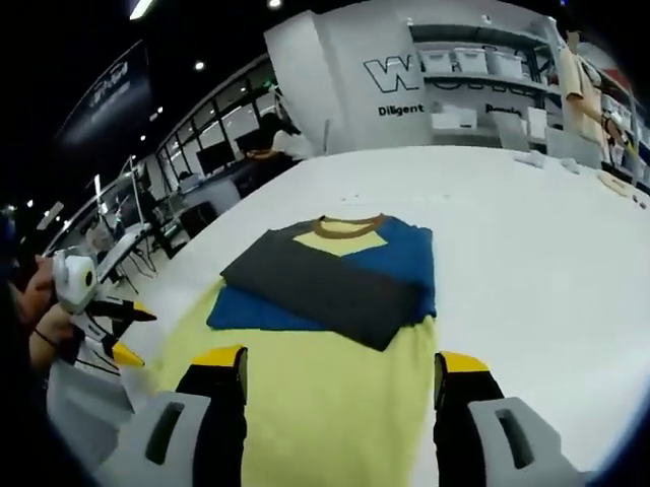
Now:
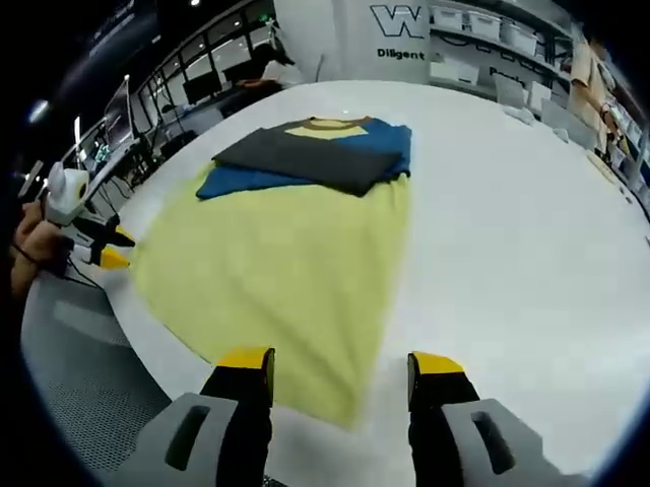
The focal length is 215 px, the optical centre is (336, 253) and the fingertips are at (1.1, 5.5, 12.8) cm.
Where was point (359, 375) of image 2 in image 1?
out of view
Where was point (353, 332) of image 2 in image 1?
out of view
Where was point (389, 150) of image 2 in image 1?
[410, 276]
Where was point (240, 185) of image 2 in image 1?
[251, 319]
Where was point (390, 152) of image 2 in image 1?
[411, 280]
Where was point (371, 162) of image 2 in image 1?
[391, 299]
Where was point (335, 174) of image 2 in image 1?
[352, 317]
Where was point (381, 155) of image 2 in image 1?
[401, 286]
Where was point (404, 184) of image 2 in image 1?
[430, 329]
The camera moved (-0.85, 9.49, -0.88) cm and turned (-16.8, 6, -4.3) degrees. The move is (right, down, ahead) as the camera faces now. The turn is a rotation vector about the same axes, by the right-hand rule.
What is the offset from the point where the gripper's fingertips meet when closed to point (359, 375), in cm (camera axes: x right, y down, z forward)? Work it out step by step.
Match in image 1: out of view, so can't triangulate
Depth ≈ 11.5 cm
Right of the camera ≈ 1.4 cm
Down from the camera ≈ 7.4 cm
From the fingertips = (right, down, depth) − fingertips = (1.4, 7.4, 11.5) − (1.1, 5.5, 12.8) = (0.3, 1.9, -1.3) cm
Between the fingers? no
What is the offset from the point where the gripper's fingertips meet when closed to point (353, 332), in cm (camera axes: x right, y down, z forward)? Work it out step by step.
Match in image 1: out of view, so can't triangulate
Depth ≈ 13.3 cm
Right of the camera ≈ 1.1 cm
Down from the camera ≈ 5.1 cm
From the fingertips = (right, down, depth) − fingertips = (1.1, 5.1, 13.3) − (1.1, 5.5, 12.8) = (0.0, -0.4, 0.5) cm
Between the fingers? maybe
